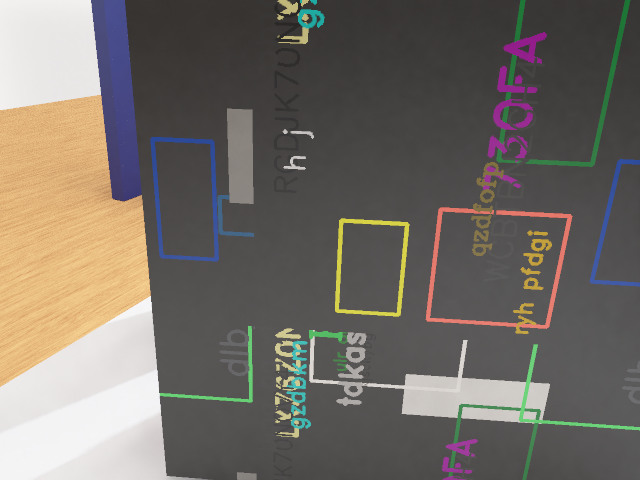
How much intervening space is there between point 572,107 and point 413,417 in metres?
0.125

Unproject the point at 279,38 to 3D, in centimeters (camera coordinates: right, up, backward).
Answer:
(-1.2, 6.1, -17.4)

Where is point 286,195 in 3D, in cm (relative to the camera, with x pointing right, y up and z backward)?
(-1.1, 1.5, -19.2)

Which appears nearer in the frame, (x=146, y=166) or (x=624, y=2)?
(x=624, y=2)

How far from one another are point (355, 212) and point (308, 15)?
63 millimetres

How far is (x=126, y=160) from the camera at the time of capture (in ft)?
8.873

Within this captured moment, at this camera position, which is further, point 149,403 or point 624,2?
point 149,403

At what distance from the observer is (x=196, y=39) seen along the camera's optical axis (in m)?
0.175

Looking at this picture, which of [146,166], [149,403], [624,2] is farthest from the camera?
[149,403]

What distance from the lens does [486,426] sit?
0.727 feet

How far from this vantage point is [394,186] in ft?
0.618

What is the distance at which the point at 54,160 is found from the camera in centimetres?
339.5

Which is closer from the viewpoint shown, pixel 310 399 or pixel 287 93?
pixel 287 93

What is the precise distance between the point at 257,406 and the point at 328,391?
29 millimetres

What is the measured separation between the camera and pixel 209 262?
8.01 inches

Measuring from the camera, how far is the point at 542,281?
0.648 feet

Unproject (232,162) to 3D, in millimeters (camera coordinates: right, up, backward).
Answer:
(-29, 25, -189)

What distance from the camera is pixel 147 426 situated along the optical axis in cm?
27.1

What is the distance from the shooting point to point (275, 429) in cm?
22.9

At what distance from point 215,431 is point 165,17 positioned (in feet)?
0.509

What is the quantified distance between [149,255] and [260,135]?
0.196 ft

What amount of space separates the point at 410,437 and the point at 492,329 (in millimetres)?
56

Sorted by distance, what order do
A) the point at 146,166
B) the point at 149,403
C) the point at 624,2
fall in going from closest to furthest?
the point at 624,2 < the point at 146,166 < the point at 149,403
